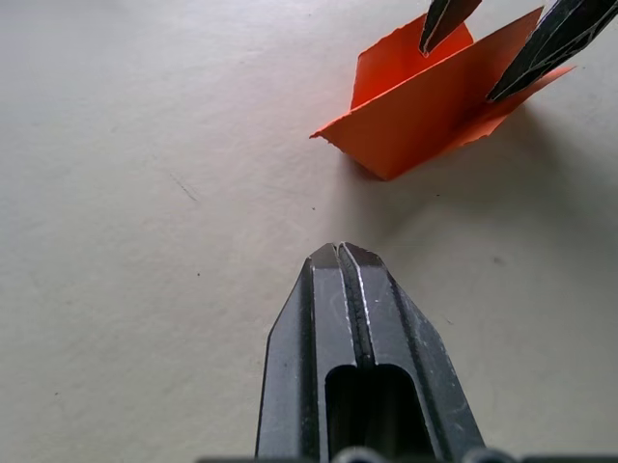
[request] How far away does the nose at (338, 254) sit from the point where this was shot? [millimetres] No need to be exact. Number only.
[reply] 82
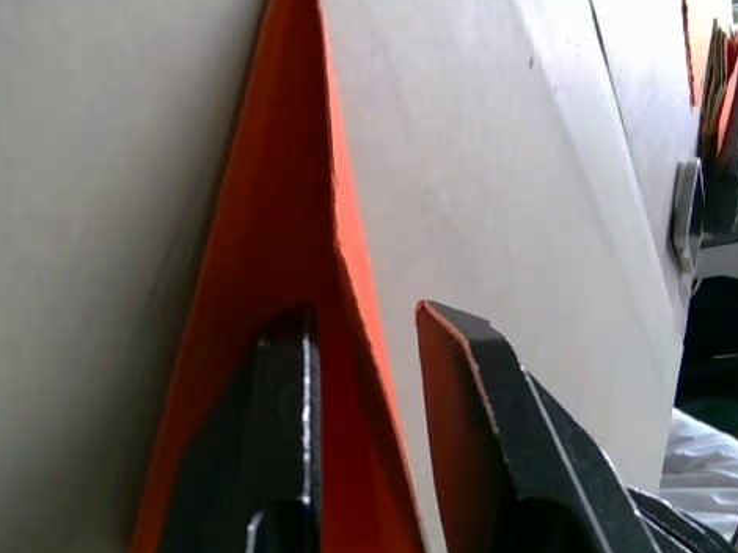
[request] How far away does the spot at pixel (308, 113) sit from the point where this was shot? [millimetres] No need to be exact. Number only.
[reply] 91
